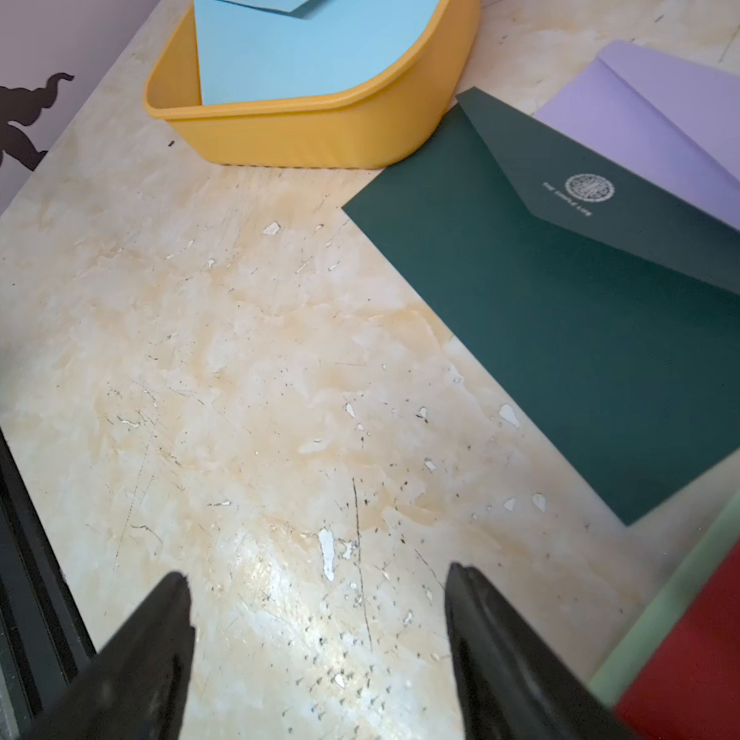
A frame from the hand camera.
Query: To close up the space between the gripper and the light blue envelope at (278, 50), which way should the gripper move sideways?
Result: left
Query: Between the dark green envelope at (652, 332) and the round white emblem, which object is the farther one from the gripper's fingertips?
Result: the round white emblem
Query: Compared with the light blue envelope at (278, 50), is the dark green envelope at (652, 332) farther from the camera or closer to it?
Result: closer
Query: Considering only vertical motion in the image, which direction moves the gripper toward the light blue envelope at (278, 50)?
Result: up
